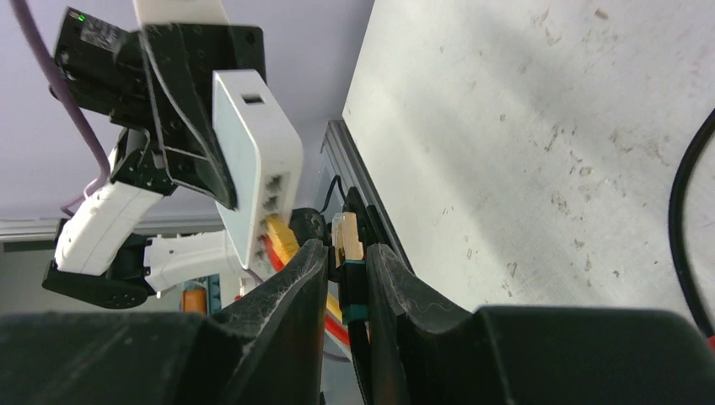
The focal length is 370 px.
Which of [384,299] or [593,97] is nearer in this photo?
[384,299]

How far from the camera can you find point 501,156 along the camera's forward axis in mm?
353

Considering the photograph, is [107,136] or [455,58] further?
[107,136]

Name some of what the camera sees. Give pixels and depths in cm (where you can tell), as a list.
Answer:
- clear plug (346, 238)
- yellow plug (281, 237): 18.9 cm

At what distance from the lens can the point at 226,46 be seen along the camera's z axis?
0.821ft

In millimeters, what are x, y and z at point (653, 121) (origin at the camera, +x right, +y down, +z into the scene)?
(192, -52, 232)

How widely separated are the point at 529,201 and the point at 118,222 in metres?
0.434

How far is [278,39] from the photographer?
24.85 inches

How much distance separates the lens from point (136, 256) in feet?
1.671

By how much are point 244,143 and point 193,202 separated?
0.692 m

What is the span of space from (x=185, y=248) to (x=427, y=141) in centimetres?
37.5

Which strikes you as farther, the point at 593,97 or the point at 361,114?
the point at 361,114

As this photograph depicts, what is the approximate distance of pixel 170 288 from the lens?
1.746 ft

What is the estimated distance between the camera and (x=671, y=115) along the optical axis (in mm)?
223

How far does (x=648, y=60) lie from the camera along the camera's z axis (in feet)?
0.768

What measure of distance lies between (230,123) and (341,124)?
23.18 inches

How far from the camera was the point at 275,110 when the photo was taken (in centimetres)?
17.9

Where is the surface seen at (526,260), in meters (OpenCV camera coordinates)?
(0.154, 0.052, 0.327)
